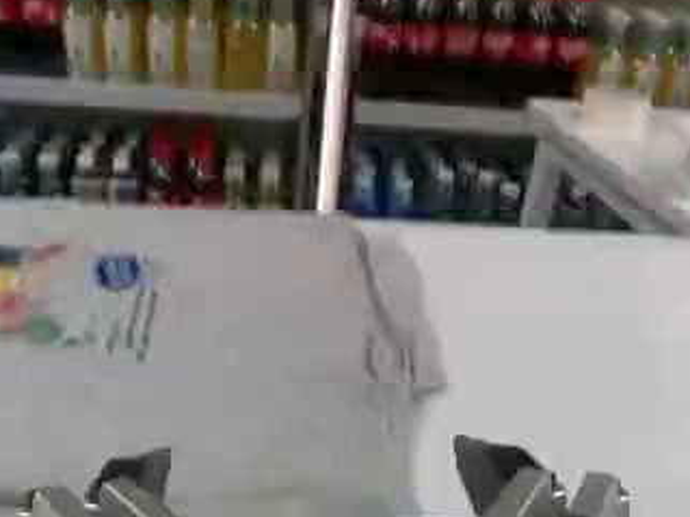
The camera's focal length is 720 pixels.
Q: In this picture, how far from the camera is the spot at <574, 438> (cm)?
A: 39 cm or so.
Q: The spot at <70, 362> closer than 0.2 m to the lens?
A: no
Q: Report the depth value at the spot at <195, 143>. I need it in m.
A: It's about 1.41 m away.
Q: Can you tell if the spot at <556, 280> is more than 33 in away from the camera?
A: no
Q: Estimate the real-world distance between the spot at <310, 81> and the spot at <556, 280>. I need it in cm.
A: My estimate is 80 cm.
